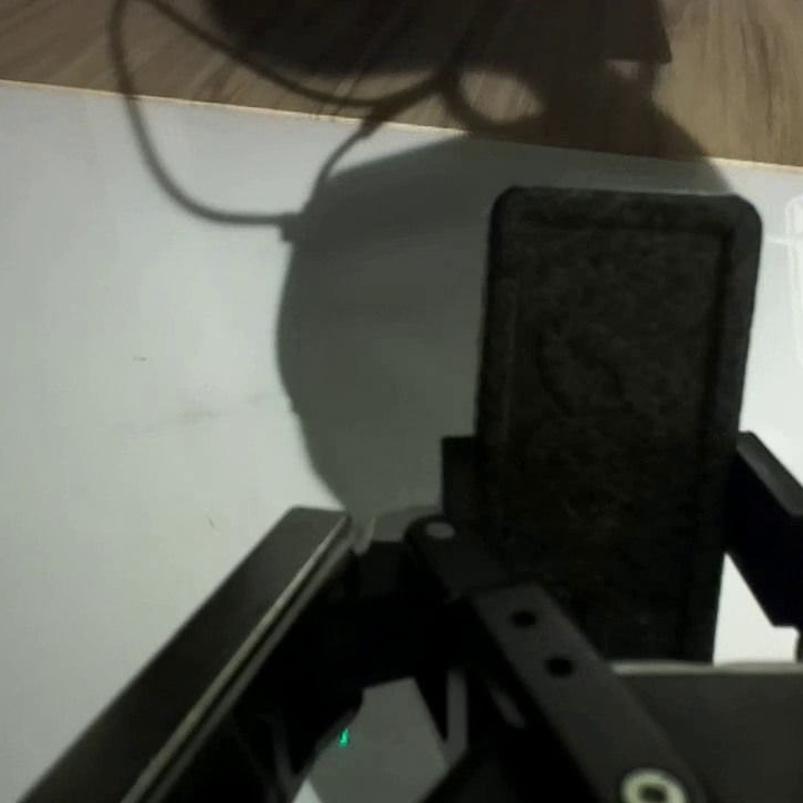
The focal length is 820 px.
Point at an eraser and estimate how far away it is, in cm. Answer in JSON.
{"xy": [612, 392], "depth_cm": 15.2}
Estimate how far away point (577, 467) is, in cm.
15.3
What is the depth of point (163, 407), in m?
0.386
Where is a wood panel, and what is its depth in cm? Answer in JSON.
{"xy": [757, 95], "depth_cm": 67.4}
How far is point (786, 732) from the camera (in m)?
0.087
